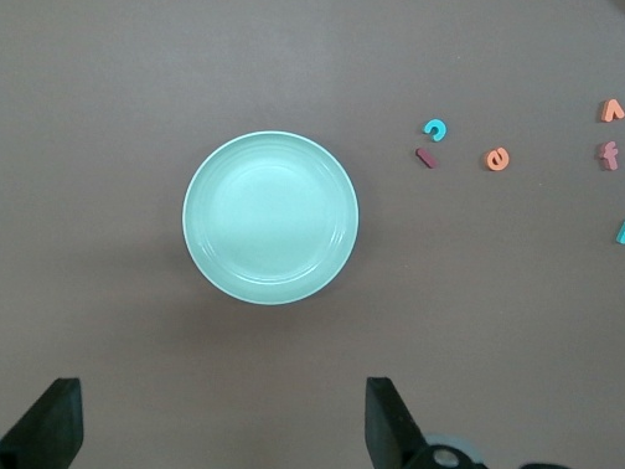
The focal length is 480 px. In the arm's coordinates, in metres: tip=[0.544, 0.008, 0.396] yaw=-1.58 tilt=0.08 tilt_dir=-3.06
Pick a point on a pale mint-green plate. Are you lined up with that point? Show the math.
Pale mint-green plate: pixel (269, 206)
Where the gripper would land: (244, 202)
Error right in the picture ≈ 0.029 m
Error up in the picture ≈ -0.005 m
Picture right, in the arm's axes = (cos(yaw), sin(yaw)) = (cos(-1.58), sin(-1.58)) = (-0.009, -1.000)
Picture up, in the arm's axes = (-sin(yaw), cos(yaw)) = (1.000, -0.009)
Move = error right × picture right + error up × picture up = 0.029 × (-0.009, -1.000) + (-0.005) × (1.000, -0.009) = (-0.005, -0.029) m
Target = tip + move = (0.544, 0.008) + (-0.005, -0.029) = (0.539, -0.021) m
Length of the move = √((-0.005)² + (-0.029)²) = 0.029 m
Lined up (within 0.02 m)? 0.029 ≥ 0.02, so no
